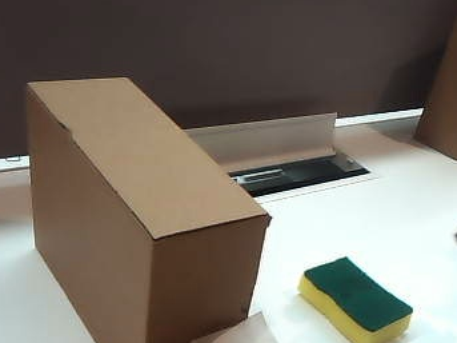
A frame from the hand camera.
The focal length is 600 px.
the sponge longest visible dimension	11.1 cm
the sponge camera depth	59.5 cm
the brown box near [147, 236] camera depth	38.2 cm
